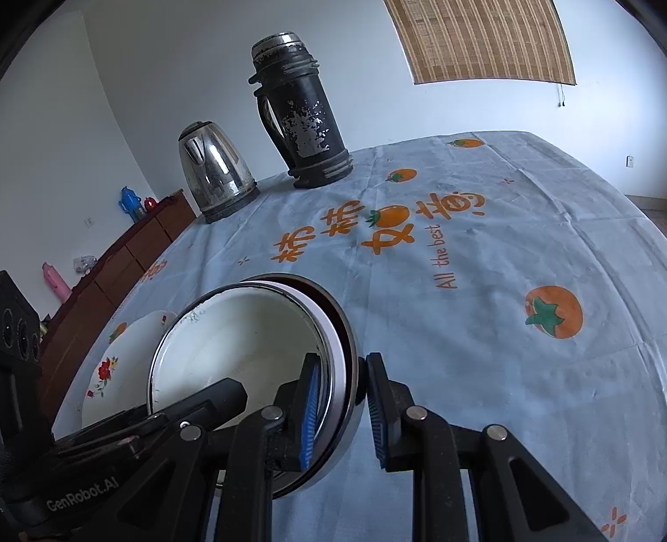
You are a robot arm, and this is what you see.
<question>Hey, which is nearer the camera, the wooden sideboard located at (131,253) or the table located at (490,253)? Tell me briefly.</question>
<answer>Looks like the table.</answer>
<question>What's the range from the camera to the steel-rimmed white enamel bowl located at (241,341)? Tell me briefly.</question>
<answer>15.2 cm or so.</answer>
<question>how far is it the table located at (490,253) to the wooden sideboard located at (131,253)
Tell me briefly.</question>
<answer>About 225.7 cm, straight-line.</answer>
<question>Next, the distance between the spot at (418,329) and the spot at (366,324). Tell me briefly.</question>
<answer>approx 4.2 cm</answer>
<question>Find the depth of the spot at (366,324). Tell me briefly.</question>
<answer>Estimated at 20.8 cm.</answer>
